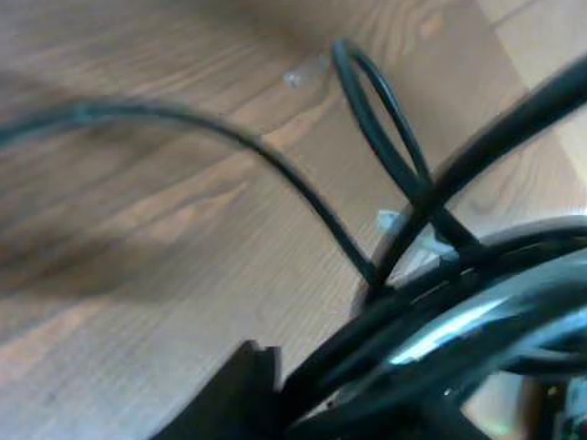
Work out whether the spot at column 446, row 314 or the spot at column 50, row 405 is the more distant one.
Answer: the spot at column 50, row 405
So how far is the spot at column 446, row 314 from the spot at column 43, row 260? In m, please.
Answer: 0.194m
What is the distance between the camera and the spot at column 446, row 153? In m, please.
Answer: 0.466m
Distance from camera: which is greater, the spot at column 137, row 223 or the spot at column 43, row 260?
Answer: the spot at column 137, row 223
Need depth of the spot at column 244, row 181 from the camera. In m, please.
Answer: 0.285m
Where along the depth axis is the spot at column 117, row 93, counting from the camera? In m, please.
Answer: 0.250m
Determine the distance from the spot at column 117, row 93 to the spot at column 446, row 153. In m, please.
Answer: 0.358m
